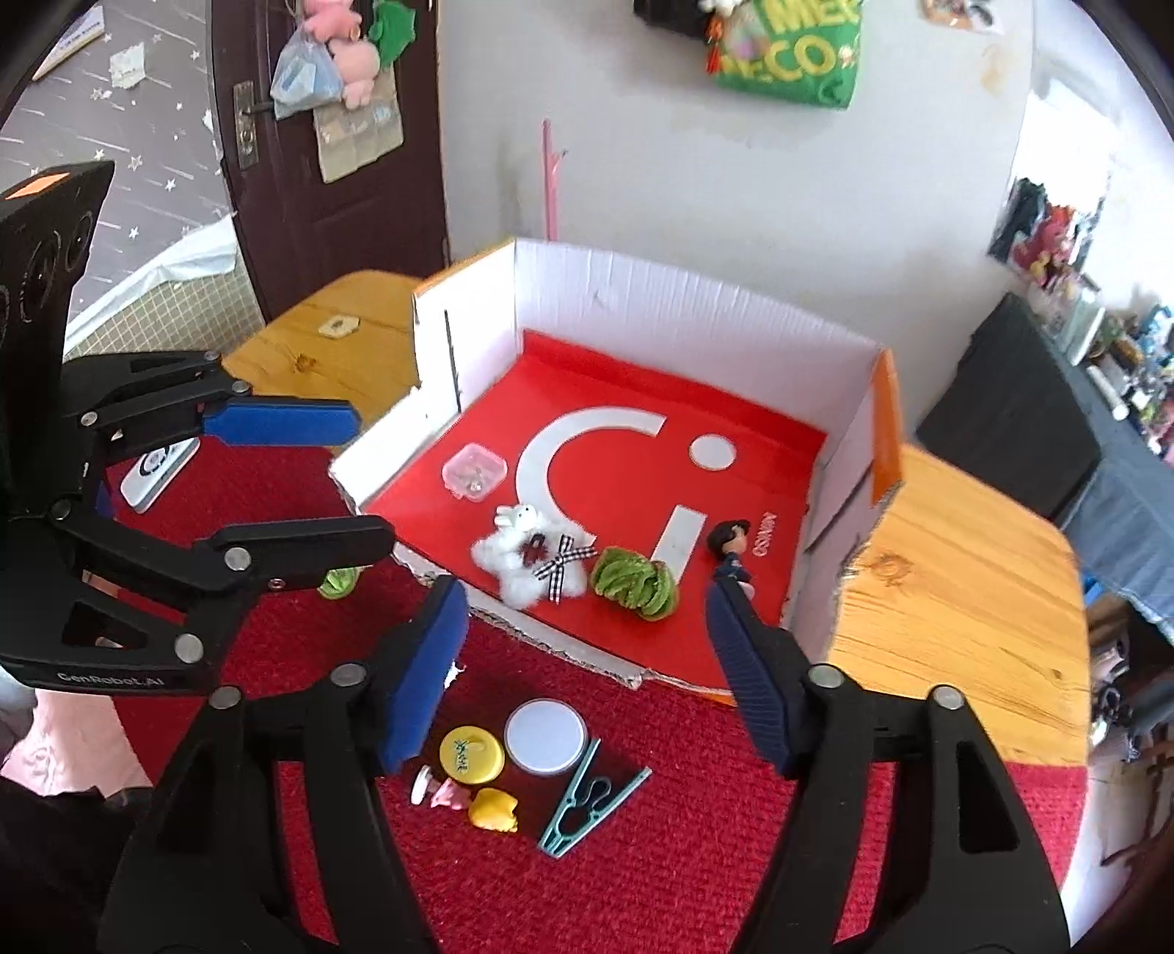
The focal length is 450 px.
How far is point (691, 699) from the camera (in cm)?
20.4
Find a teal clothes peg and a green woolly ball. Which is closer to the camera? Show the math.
Teal clothes peg: pixel (591, 800), depth: about 16.1 cm
Green woolly ball: pixel (635, 584), depth: about 21.6 cm
Comparison: 16.1 < 21.6
Closer to the camera: teal clothes peg
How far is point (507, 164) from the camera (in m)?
1.254
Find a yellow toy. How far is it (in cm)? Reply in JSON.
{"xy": [494, 812], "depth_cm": 15.1}
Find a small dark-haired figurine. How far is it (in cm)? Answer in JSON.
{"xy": [731, 551], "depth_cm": 24.3}
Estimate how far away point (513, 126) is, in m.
1.139
